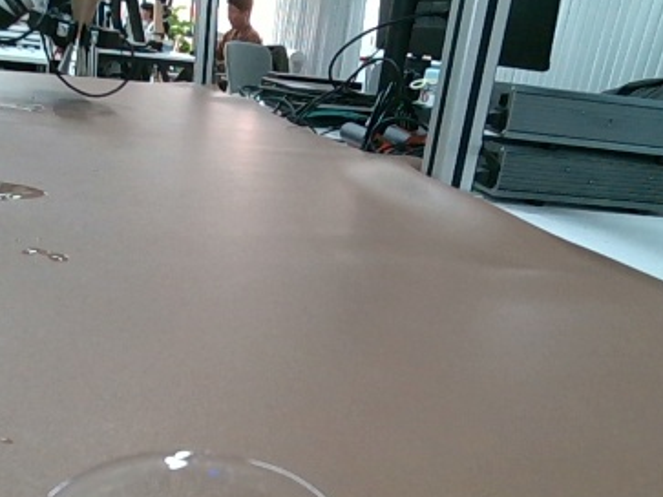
[INFO] pixel 21,291 camera depth: 0.334 meters
[INFO] pixel 70,492 camera range: 0.179 meters
[INFO] pixel 353,220 depth: 0.575 meters
[INFO] pixel 567,382 z-depth: 0.326 meters
